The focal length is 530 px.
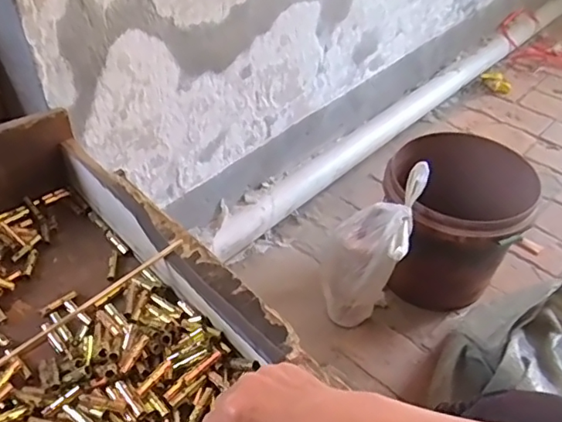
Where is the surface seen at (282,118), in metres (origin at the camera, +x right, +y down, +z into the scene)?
(0.001, -0.195, 1.118)

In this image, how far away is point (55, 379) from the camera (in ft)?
1.474

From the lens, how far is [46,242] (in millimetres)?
588

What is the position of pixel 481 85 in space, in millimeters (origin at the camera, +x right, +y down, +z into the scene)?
(602, -377, 1637)

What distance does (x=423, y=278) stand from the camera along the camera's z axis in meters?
1.034

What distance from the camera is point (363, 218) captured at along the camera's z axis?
896 millimetres

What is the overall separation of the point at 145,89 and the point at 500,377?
63.9cm

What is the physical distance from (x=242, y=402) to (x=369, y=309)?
0.709 meters

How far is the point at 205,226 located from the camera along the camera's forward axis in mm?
1075

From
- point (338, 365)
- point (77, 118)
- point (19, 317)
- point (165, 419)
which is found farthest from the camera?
point (338, 365)

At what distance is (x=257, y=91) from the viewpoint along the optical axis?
1.013 meters

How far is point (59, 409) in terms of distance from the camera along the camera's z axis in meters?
0.441

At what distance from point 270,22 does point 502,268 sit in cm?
69.7

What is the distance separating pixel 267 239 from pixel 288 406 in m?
0.800

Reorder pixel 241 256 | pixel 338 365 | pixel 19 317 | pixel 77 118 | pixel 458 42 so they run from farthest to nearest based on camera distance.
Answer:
1. pixel 458 42
2. pixel 241 256
3. pixel 338 365
4. pixel 77 118
5. pixel 19 317

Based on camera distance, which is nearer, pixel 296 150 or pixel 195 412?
pixel 195 412

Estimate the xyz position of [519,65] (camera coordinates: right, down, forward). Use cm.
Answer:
(74.2, -45.5, 170.8)

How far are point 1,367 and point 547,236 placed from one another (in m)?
1.132

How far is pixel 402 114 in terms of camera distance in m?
1.427

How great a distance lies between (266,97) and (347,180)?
1.241ft

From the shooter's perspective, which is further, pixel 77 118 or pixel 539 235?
pixel 539 235

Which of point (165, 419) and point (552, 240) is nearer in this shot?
point (165, 419)

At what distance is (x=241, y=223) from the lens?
1.103m
